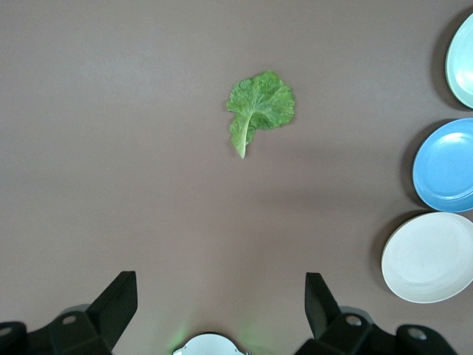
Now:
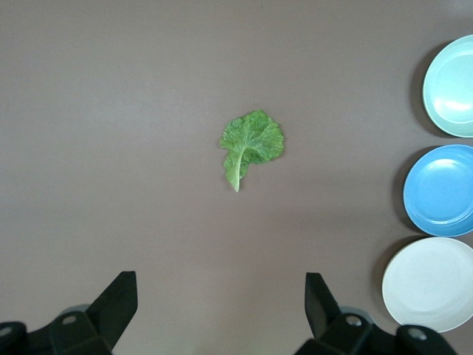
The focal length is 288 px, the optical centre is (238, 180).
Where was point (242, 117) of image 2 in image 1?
[252, 79]
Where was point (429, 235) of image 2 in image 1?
[433, 210]
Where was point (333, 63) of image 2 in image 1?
[354, 22]
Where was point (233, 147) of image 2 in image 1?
[240, 110]
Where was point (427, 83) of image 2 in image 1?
[452, 49]
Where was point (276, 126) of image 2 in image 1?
[287, 90]
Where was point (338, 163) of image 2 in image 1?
[349, 133]
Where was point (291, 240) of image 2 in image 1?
[295, 210]
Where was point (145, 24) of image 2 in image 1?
out of view
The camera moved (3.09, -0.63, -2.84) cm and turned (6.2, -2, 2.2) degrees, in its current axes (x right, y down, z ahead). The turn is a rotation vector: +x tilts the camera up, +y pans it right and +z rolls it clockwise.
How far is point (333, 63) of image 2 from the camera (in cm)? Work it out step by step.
In image 1: (354, 22)
Lens distortion: small
Without the rotation = (354, 22) rotated by (-6.2, 2, -2.2) degrees = (354, 54)
Disparity in x = 354 − 333 = 21 px
Pixels from centre = 354 − 238 = 116 px
Depth = (focal length × move right − pixels from centre × move ahead) / disparity = (288 × 3.09 − 116 × (-2.84)) / 21 = (889.92 − (-329.44)) / 21 = 1219.36 / 21 = 58.1 cm
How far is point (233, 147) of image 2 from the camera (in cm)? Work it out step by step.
In image 1: (240, 110)
Lens distortion: small
Without the rotation = (240, 110) rotated by (-6.2, 2, -2.2) degrees = (248, 142)
Disparity in x = 248 − 233 = 15 px
Pixels from centre = 248 − 238 = 10 px
Depth = (focal length × move right − pixels from centre × move ahead) / disparity = (288 × 3.09 − 10 × (-2.84)) / 15 = (889.92 − (-28.4)) / 15 = 918.32 / 15 = 61.2 cm
